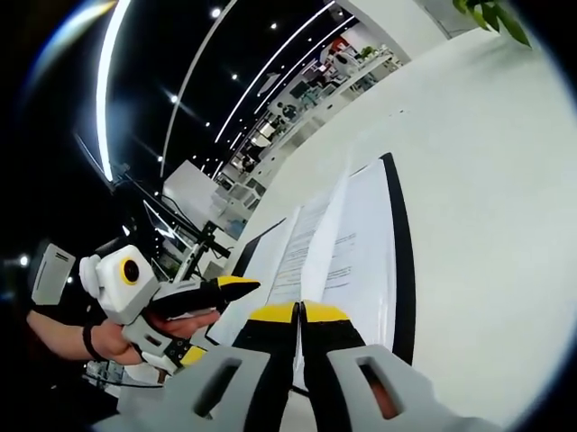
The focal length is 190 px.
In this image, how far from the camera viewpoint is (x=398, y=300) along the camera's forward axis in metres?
0.122

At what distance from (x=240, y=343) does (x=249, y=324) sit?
15mm

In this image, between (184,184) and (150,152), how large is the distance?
130.6cm

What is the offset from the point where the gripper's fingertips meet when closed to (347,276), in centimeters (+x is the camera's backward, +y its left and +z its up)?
(-4.9, -4.6, 0.7)

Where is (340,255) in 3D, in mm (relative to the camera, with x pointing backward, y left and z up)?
(-205, -49, -39)

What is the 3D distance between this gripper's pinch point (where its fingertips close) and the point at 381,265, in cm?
7.7

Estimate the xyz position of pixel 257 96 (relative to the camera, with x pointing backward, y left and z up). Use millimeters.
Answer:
(-4952, 1191, 3843)

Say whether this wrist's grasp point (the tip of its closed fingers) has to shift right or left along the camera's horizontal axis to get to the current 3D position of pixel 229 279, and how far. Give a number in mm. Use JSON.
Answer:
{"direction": "left", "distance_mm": 82}

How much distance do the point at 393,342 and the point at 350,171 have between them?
29.6 centimetres

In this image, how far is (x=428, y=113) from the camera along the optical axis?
0.227m

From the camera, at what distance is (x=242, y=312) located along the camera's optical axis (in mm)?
302

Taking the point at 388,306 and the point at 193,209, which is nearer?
the point at 388,306

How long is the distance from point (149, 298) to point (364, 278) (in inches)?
9.04

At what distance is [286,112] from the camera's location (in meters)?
5.096

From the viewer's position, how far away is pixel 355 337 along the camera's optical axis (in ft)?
0.227

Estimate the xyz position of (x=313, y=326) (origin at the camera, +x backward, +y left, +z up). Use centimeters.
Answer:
(-8.0, -0.8, -5.0)

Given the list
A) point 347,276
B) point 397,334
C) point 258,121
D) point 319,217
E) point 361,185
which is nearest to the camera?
point 397,334

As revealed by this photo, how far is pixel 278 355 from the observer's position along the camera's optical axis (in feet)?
0.191

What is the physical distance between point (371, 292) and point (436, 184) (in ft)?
0.421

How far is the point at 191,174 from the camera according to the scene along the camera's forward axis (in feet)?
14.217

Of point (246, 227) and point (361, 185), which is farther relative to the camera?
point (246, 227)

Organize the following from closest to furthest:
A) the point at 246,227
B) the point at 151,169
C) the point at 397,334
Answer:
the point at 397,334, the point at 246,227, the point at 151,169

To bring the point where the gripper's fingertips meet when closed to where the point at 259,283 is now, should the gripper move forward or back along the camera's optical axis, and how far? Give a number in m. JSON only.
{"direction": "forward", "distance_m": 0.090}

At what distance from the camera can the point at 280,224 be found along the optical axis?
437mm

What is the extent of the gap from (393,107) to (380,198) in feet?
1.029

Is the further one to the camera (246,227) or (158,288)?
(246,227)

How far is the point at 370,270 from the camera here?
6.14 inches
